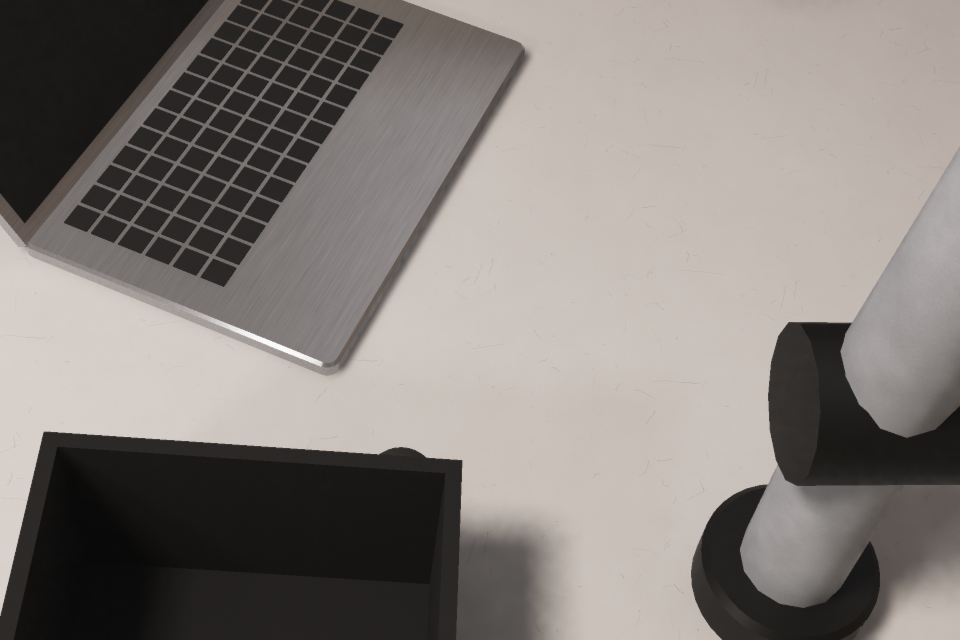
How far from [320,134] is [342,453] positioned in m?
0.330

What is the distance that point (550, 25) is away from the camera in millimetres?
1094

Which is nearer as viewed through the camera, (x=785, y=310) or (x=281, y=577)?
(x=281, y=577)

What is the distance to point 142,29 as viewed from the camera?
99.5 centimetres

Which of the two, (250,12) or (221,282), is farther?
(250,12)

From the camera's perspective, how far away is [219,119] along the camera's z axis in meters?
0.990

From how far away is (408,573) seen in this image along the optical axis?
804 mm

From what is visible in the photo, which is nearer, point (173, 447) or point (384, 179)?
point (173, 447)

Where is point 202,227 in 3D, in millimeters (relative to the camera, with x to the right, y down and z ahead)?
(-173, -58, 934)

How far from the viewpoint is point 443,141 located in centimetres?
99.8

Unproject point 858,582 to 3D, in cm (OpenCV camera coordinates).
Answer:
(20.2, 14.0, 80.2)

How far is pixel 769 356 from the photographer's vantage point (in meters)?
0.931

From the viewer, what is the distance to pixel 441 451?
86.8cm

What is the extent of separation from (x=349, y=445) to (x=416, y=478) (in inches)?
5.78

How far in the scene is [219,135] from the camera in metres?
0.982

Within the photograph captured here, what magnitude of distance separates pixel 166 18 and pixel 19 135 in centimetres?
15.3

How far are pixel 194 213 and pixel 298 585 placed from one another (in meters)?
0.262
